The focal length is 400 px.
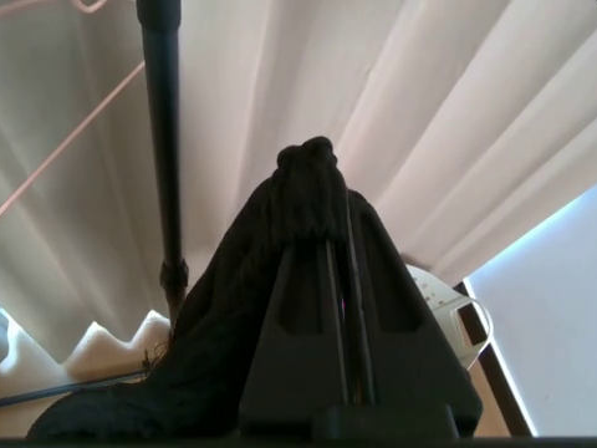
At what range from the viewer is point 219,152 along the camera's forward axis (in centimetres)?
63.9

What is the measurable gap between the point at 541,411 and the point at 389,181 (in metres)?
0.958

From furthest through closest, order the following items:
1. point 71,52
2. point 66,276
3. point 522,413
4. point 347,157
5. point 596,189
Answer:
point 522,413
point 596,189
point 66,276
point 347,157
point 71,52

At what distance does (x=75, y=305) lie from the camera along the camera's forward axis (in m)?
0.976

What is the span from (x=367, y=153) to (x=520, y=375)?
1015mm

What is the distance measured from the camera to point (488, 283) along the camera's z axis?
1.366 metres

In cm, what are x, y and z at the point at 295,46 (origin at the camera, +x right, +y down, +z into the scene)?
(-0.4, -22.1, 50.3)

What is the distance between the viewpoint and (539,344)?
1193 mm

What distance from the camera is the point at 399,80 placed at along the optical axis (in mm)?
562

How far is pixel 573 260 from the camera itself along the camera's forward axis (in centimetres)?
107.1

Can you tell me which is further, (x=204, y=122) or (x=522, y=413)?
(x=522, y=413)

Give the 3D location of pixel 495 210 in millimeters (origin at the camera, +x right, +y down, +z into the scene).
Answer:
(506, -34, 1030)

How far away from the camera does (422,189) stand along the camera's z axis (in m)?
0.842

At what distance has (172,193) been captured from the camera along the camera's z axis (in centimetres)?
32.9

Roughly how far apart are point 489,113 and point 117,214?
0.662 m

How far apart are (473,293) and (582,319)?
0.398m

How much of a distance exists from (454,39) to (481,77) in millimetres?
102

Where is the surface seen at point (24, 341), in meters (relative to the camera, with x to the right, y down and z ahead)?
(-0.761, 0.326, 1.118)

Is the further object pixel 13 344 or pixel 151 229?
pixel 13 344

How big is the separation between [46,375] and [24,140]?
2.877 ft

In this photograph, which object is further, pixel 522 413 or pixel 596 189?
pixel 522 413

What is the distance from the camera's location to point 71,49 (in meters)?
0.421

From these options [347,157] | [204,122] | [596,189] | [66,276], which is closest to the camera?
[204,122]
